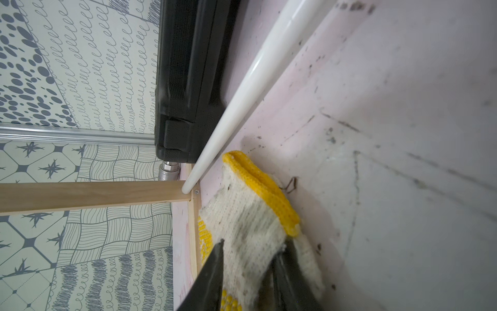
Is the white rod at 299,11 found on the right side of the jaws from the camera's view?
yes

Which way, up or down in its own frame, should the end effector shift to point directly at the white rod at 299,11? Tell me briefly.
The gripper should go up.

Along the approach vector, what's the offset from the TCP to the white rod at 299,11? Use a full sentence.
The forward distance from the fingertips along the approach axis to the white rod at 299,11 is 0.8 in.

